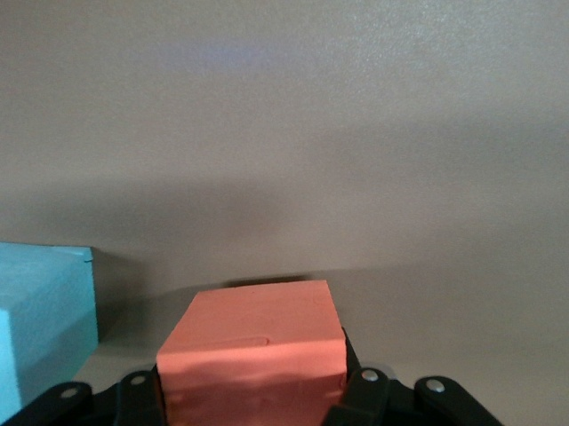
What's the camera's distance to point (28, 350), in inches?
It's roughly 5.2 inches from the lens.
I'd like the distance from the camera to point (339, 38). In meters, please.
That's 0.152 meters.
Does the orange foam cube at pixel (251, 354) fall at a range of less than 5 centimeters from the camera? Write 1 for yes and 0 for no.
0
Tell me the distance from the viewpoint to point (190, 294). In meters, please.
That's 0.182 meters.
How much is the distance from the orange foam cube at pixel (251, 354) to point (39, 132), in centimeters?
They're about 14.4 centimeters apart.
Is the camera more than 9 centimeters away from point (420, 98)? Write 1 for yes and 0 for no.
1
